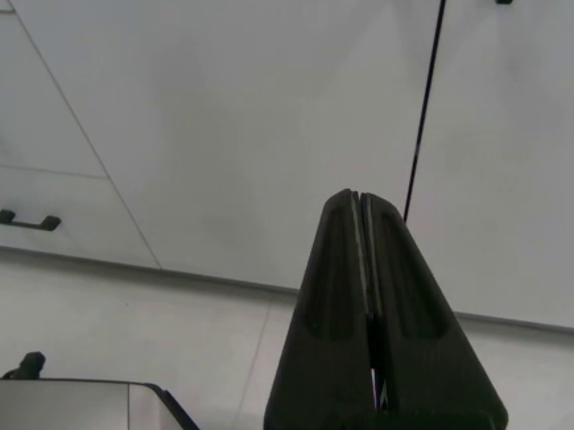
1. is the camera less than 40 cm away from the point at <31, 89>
Nope
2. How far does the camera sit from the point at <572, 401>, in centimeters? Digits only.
67.0
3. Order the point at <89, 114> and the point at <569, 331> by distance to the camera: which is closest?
point at <89, 114>
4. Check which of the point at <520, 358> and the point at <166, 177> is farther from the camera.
point at <520, 358>
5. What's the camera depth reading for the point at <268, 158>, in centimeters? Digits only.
52.3
